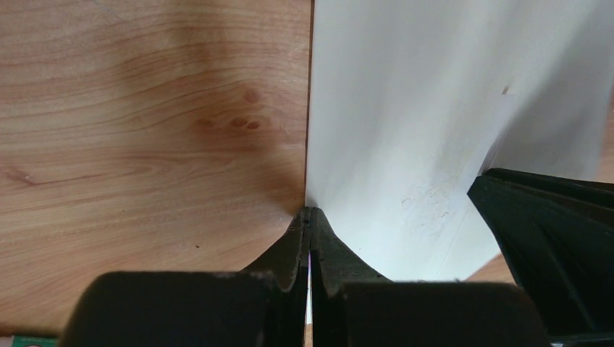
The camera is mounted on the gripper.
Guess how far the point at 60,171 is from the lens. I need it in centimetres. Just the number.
10.2

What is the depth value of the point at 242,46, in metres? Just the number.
0.097

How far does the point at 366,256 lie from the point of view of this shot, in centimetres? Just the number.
18.3

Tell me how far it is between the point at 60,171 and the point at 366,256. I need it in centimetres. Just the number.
14.8

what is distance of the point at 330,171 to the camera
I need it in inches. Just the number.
5.4

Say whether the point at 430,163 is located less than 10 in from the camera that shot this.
yes

